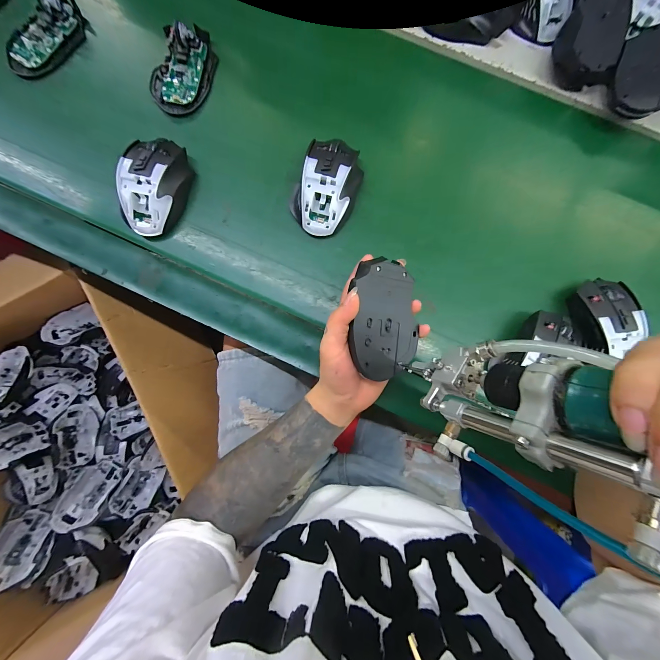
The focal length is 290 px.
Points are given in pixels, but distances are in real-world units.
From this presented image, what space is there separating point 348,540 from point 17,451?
0.629m

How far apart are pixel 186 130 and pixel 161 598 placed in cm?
49.1

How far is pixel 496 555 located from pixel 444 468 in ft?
0.524

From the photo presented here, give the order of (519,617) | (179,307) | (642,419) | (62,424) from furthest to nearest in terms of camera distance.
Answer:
(62,424), (179,307), (519,617), (642,419)

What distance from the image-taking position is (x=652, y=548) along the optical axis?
0.095 m

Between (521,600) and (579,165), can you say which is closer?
(521,600)

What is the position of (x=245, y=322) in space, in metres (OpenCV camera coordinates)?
(-0.099, -0.008, 0.336)

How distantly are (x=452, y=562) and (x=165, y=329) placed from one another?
548mm

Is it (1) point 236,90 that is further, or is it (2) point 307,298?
(1) point 236,90

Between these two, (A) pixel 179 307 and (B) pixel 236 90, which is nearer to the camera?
(A) pixel 179 307

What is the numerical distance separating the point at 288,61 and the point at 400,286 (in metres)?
0.359

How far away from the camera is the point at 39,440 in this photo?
0.538 metres

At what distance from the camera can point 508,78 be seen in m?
0.375

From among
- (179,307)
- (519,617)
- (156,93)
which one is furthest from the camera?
(156,93)

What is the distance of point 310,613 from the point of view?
212mm

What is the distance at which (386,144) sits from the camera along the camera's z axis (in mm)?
431

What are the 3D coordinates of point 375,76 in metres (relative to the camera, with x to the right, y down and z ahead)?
(0.062, -0.348, 0.394)

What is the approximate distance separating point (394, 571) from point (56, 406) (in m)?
0.660

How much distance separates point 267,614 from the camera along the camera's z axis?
213mm

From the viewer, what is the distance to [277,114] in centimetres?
38.9

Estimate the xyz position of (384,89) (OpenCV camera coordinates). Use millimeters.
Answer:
(77, -335, 400)

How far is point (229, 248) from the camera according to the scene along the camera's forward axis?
353 millimetres

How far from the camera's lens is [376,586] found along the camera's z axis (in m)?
0.259
